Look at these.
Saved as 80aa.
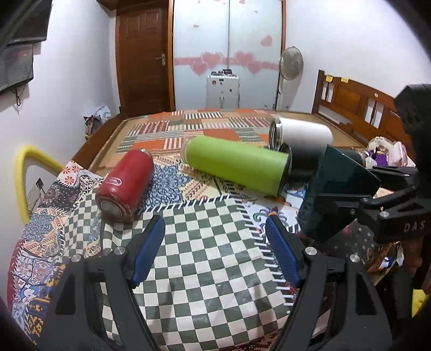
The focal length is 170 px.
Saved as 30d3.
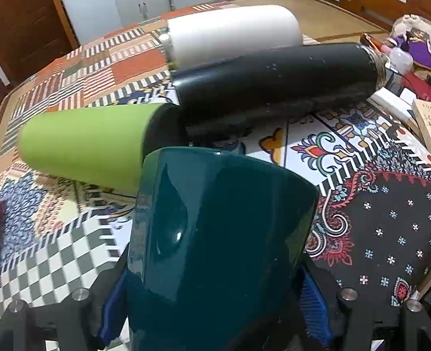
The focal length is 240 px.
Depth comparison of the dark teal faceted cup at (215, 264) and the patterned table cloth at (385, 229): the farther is the patterned table cloth.
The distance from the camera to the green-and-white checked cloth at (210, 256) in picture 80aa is 16.4 cm.
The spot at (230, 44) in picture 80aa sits 161.3 cm from the camera.
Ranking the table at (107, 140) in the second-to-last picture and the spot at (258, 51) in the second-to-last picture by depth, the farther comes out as the spot at (258, 51) in the second-to-last picture.
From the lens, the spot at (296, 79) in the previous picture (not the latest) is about 168.5 cm away.
